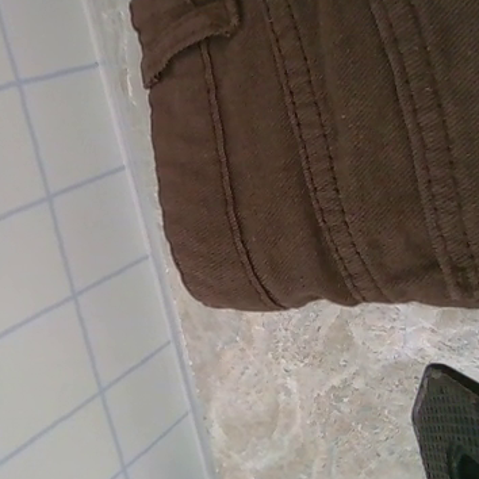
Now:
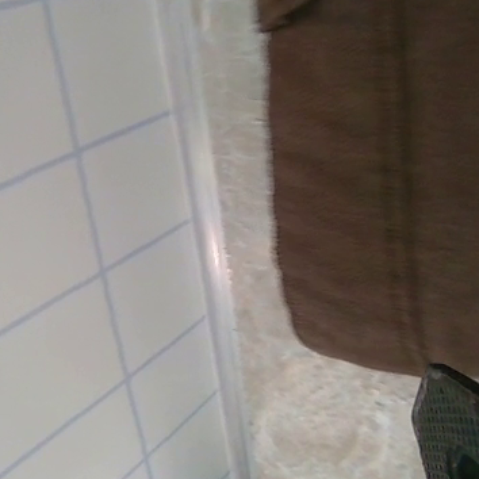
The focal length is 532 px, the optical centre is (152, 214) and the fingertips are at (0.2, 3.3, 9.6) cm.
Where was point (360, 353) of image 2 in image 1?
[228, 294]
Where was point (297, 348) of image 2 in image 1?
[224, 337]
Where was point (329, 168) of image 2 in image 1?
[189, 166]
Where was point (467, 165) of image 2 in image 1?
[258, 151]
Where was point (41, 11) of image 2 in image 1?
[17, 93]
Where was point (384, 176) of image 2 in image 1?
[217, 166]
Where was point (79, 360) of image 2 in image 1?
[57, 370]
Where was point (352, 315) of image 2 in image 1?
[213, 263]
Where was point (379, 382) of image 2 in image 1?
[283, 350]
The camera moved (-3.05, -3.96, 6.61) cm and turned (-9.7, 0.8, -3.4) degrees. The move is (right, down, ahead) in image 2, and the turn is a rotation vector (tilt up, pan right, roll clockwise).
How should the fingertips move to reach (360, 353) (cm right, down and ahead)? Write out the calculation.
Match in image 1: (228, 294)
Lens distortion: small
Without the rotation = (228, 294) rotated by (9.7, -0.8, 3.4) degrees = (217, 207)
Disparity in y = 207 − 353 = -146 px
Pixels from centre = 207 − 214 = -7 px
Depth = (focal length × move down − pixels from centre × move ahead) ÷ disparity = (532 × (-3.96) − (-7) × 6.61) ÷ (-146) = (-2106.72 − (-46.27)) ÷ (-146) = -2060.45 ÷ (-146) = 14.1 cm
Right of the camera = (x − centre x) × depth ÷ focal length = (360 − 152) × 14.1 ÷ 532 = 5.5 cm
Down from the camera = (y − centre y) × depth ÷ focal length = (353 − 214) × 14.1 ÷ 532 = 3.7 cm
Offset = (right, down, depth) − fingertips = (5.5, 3.7, 14.1) − (0.2, 3.3, 9.6) = (5.3, 0.4, 4.5) cm
If I closed now, would that point be between the fingertips? no
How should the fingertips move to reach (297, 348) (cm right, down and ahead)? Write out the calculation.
Match in image 1: (224, 337)
Lens distortion: small
Without the rotation = (224, 337) rotated by (9.7, -0.8, 3.4) degrees = (210, 248)
Disparity in y = 248 − 348 = -100 px
Pixels from centre = 248 − 214 = 34 px
Depth = (focal length × move down − pixels from centre × move ahead) ÷ disparity = (532 × (-3.96) − 34 × 6.61) ÷ (-100) = (-2106.72 − 224.74) ÷ (-100) = -2331.46 ÷ (-100) = 23.3 cm
Right of the camera = (x − centre x) × depth ÷ focal length = (297 − 152) × 23.3 ÷ 532 = 6.4 cm
Down from the camera = (y − centre y) × depth ÷ focal length = (348 − 214) × 23.3 ÷ 532 = 5.9 cm
Offset = (right, down, depth) − fingertips = (6.4, 5.9, 23.3) − (0.2, 3.3, 9.6) = (6.2, 2.6, 13.7) cm
If I closed now, would that point be between the fingertips? no
